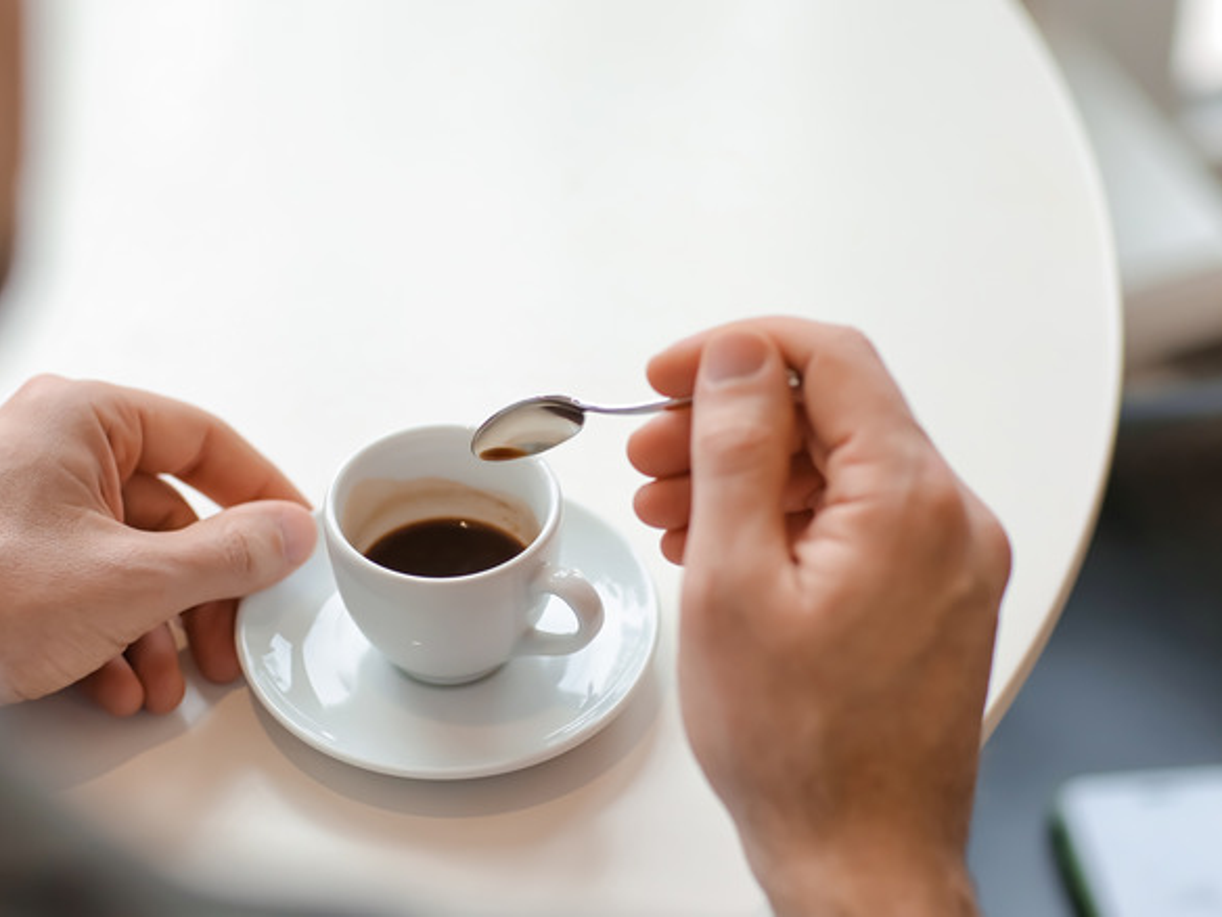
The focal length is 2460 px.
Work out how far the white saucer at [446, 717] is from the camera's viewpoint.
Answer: 66.3 centimeters
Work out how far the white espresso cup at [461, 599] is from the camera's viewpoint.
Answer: 64.2 centimeters
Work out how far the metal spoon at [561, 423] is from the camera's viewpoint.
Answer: 72.3 centimeters
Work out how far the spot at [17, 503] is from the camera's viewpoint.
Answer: 67.8 centimeters
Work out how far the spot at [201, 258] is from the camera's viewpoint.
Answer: 82.5 centimeters
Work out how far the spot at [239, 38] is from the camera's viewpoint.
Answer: 92.4 centimeters
